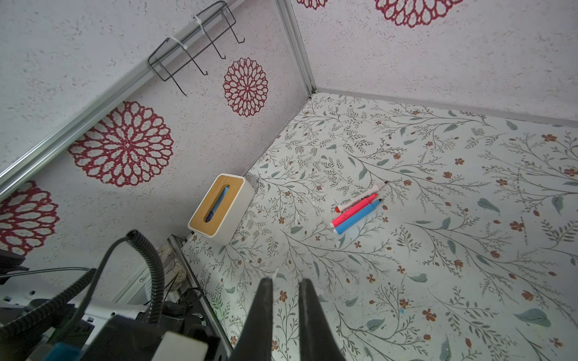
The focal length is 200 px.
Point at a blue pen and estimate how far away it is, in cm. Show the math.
Position in the image: (372, 206)
Opposite edges: (336, 232), (381, 200)
Size in pixels = √((381 - 336)² + (232 - 200)²) = 55 px
Physical size ≈ 11.9 cm
Depth = focal length · physical size / size in pixels = 200 · 11.9 / 55 = 43.3 cm
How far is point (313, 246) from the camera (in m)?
0.45
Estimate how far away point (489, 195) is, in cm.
37.0
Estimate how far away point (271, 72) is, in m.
0.71
